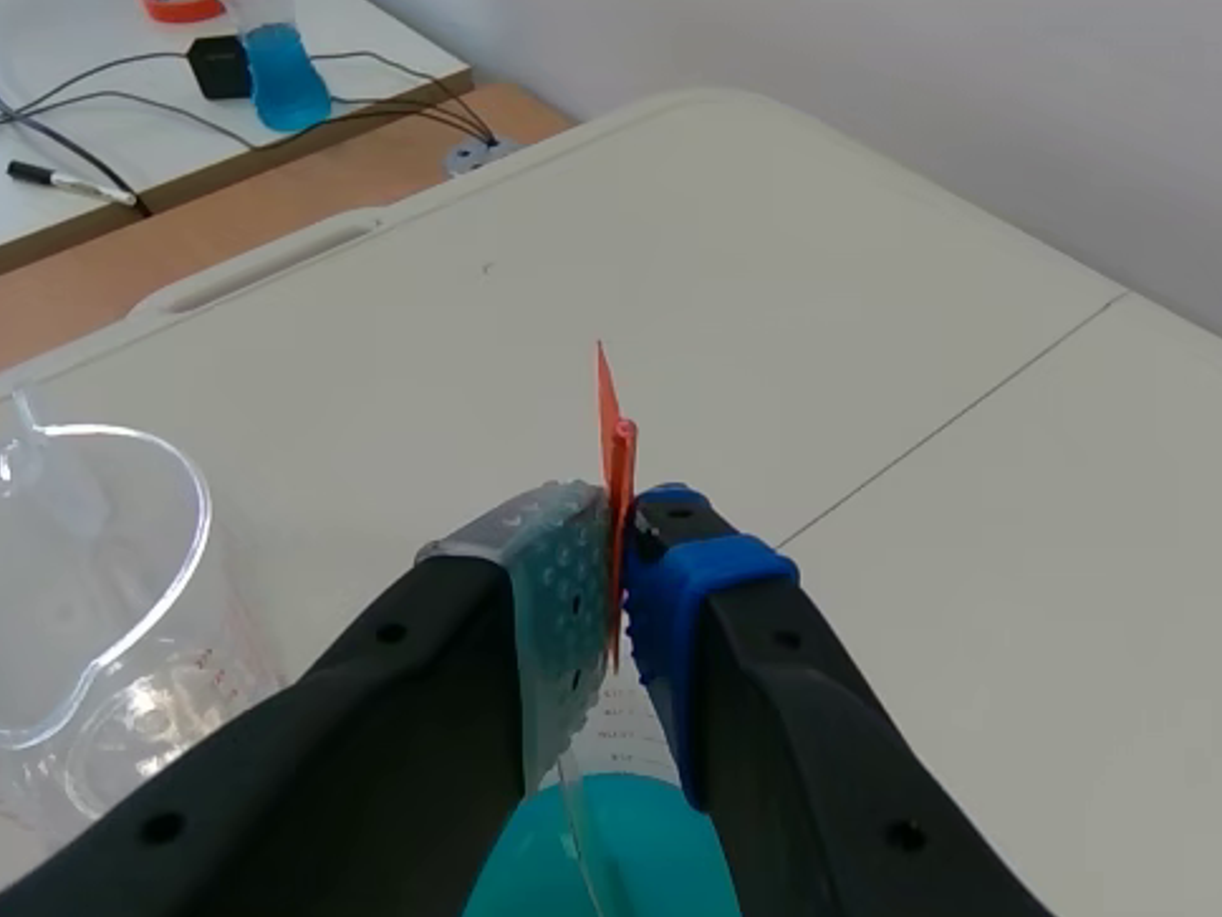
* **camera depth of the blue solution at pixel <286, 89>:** 91 cm
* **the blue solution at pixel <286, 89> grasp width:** 6 cm
